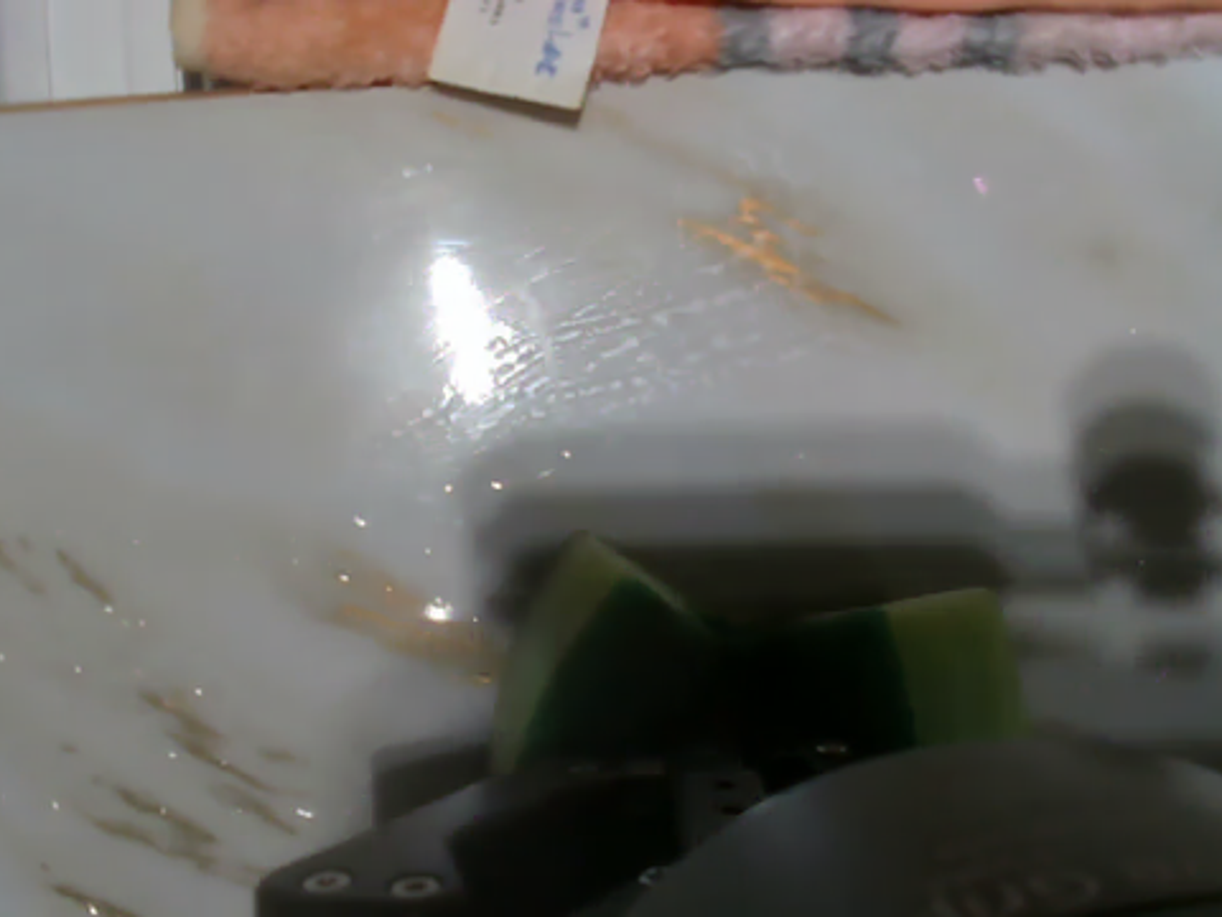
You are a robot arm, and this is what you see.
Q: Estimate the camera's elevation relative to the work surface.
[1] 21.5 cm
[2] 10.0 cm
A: [1] 21.5 cm
